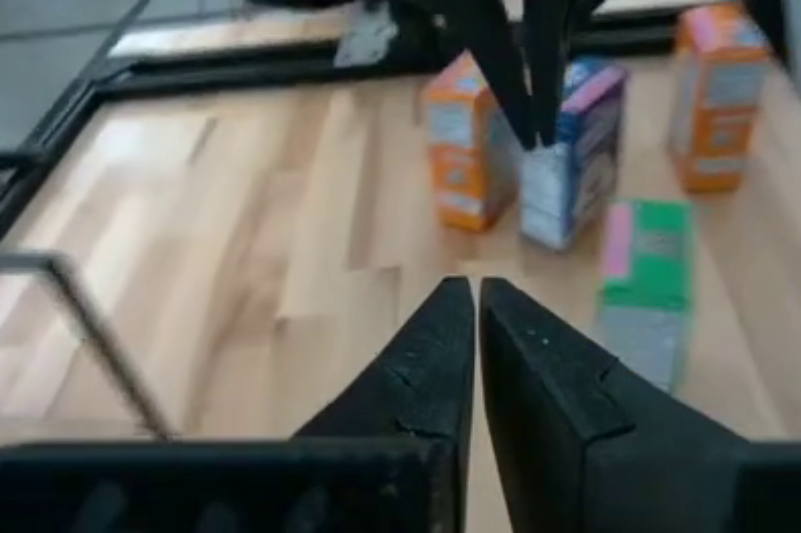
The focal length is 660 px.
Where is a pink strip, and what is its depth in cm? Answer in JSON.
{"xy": [615, 258], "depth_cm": 31.3}
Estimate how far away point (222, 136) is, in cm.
66.1
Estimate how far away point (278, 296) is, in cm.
48.5
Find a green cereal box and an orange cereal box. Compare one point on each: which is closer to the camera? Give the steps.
Green cereal box: pixel (645, 292), depth ≈ 29.5 cm
Orange cereal box: pixel (722, 49), depth ≈ 44.8 cm
Comparison: 29.5 < 44.8
Closer: green cereal box
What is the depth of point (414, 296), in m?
0.470
